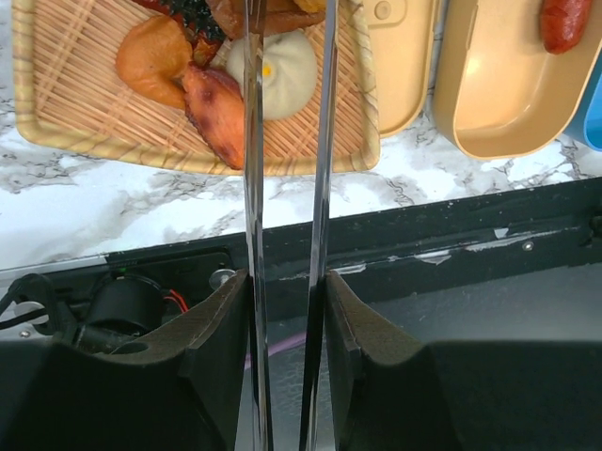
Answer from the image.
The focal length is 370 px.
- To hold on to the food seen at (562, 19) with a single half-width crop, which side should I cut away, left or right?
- left
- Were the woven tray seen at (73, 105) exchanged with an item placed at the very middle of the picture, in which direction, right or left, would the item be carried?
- left
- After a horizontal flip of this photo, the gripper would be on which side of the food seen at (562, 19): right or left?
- right
